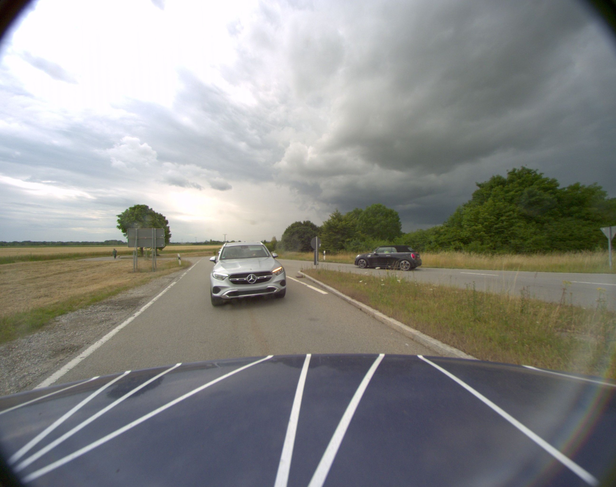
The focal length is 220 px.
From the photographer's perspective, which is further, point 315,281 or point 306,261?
point 306,261

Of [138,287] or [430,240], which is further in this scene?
[430,240]

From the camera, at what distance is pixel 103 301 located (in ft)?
22.0

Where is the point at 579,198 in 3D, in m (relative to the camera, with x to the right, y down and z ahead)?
(26.42, -4.64, 21.12)

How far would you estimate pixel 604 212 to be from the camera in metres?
20.3

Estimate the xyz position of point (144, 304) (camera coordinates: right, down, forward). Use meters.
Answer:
(-5.17, 1.83, 6.77)

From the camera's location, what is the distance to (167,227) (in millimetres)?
42257

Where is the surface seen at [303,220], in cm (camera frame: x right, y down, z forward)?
(-158, -660, 5633)

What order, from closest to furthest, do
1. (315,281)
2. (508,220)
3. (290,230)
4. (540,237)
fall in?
(315,281)
(540,237)
(508,220)
(290,230)

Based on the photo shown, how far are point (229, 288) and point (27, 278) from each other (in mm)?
16379

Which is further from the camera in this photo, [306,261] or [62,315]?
[306,261]

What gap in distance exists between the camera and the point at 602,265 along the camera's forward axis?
41.5ft

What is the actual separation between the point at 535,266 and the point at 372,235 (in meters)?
19.8

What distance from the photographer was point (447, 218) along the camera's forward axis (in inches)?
1071

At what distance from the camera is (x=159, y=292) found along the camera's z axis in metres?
8.26

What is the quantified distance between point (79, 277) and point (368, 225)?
101ft

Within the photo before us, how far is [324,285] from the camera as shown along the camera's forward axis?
24.3ft

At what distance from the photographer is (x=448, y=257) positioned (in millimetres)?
18069

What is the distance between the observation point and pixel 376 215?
35.2 metres

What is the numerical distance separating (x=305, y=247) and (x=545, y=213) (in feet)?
112

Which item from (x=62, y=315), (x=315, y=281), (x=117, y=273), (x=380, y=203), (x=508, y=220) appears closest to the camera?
(x=62, y=315)

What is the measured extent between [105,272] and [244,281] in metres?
16.1

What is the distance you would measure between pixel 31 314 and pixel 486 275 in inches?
659
